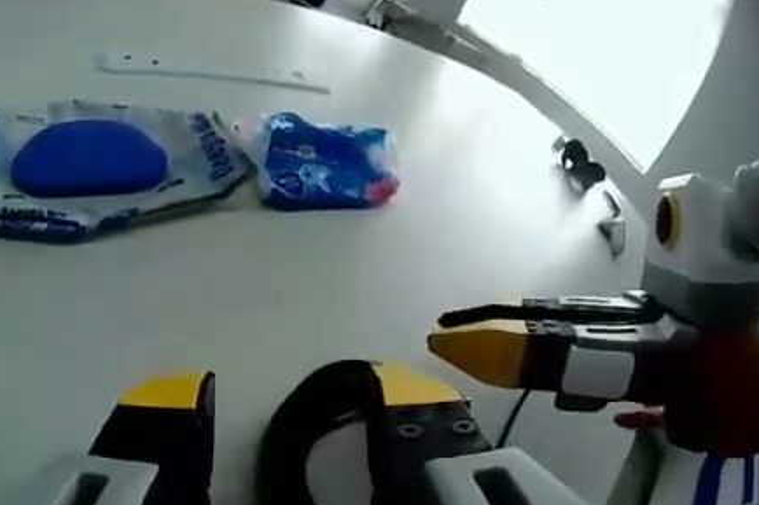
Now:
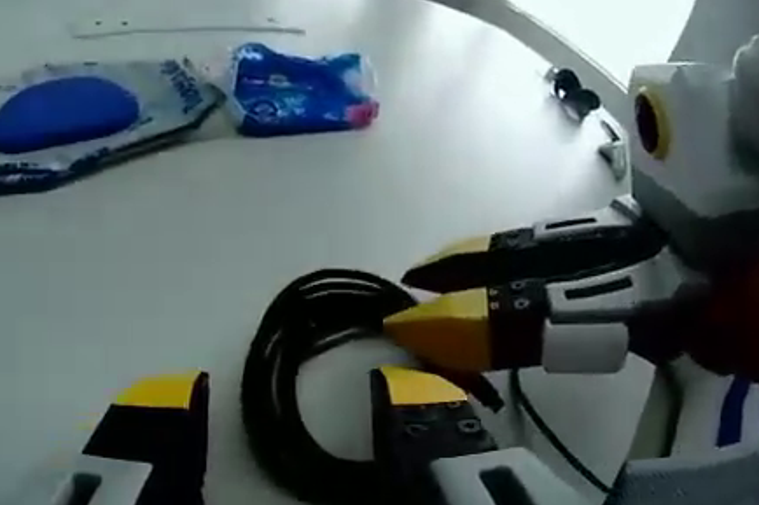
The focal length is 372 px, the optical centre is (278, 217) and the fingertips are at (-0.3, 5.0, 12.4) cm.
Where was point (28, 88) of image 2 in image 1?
[56, 125]
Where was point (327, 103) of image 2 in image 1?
[350, 179]
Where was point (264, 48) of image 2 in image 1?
[297, 117]
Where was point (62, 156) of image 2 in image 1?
[89, 210]
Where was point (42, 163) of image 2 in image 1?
[70, 214]
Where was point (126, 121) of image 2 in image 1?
[155, 179]
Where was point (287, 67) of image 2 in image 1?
[316, 138]
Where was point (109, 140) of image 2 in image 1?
[138, 200]
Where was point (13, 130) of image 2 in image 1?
[39, 171]
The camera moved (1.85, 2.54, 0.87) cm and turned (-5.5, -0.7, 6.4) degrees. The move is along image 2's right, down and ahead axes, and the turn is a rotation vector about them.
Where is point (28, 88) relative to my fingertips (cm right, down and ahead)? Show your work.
Same point in image 1: (56, 125)
Lens distortion: too large to triangulate
Depth by eye ≈ 22.0 cm
Right of the camera ≈ -18.7 cm
Down from the camera ≈ -9.7 cm
From the fingertips = (right, down, depth) − fingertips = (-18.7, -9.7, 22.0) − (-0.3, 5.0, 12.4) = (-18.4, -14.7, 9.6) cm
Between the fingers? no
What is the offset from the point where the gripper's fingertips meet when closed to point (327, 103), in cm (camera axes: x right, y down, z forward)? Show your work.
Same point in image 1: (350, 179)
Lens distortion: too large to triangulate
Depth by eye ≈ 29.6 cm
Right of the camera ≈ 4.1 cm
Down from the camera ≈ -9.4 cm
From the fingertips = (right, down, depth) − fingertips = (4.1, -9.4, 29.6) − (-0.3, 5.0, 12.4) = (4.4, -14.4, 17.2) cm
Between the fingers? no
